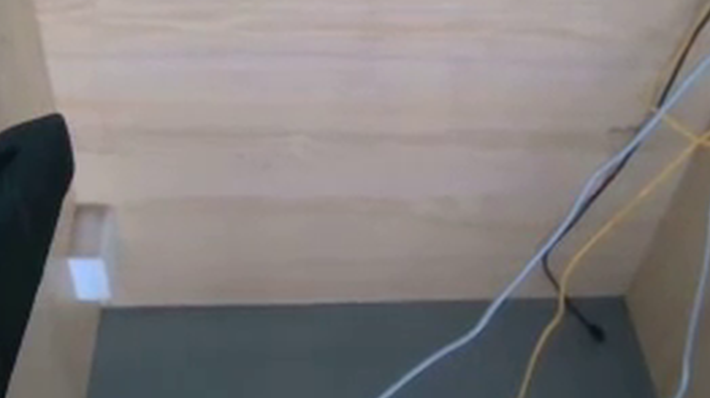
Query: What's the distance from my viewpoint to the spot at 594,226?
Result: Around 1124mm.
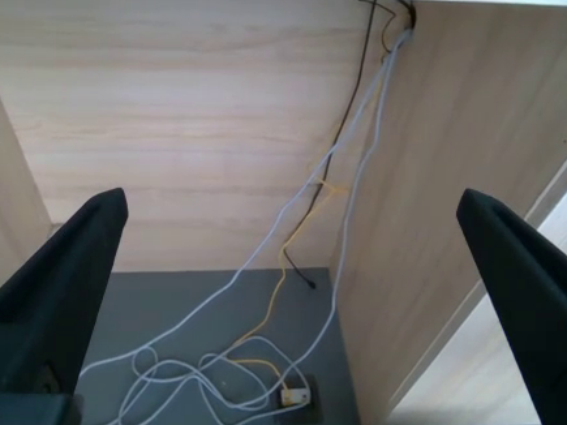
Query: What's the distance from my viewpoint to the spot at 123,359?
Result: Around 1018mm.
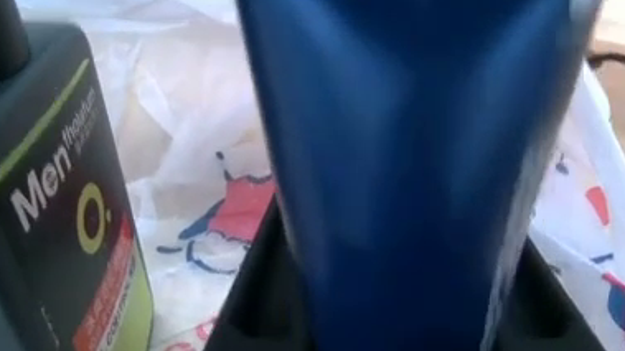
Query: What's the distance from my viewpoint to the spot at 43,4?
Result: Around 180mm.
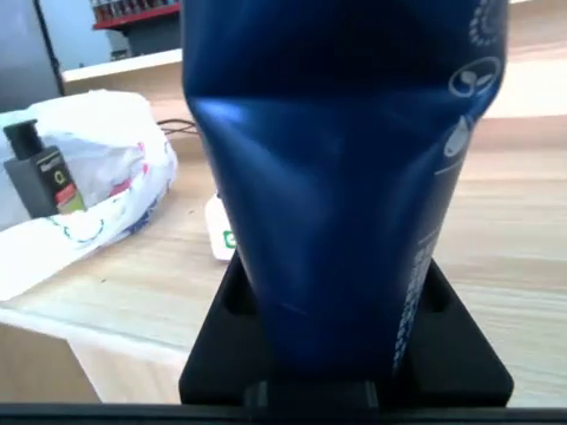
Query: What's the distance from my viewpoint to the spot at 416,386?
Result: Around 66mm.
